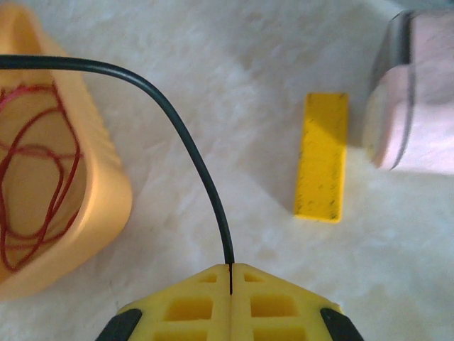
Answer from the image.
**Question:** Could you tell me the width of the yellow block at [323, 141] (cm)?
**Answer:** About 2.9 cm

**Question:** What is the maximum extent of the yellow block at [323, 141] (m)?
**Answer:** About 0.089 m

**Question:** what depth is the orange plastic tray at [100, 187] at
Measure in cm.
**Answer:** About 17.5 cm

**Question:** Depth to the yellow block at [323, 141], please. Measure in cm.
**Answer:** About 19.0 cm

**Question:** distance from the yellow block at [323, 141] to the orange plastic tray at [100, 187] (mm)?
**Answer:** About 149 mm

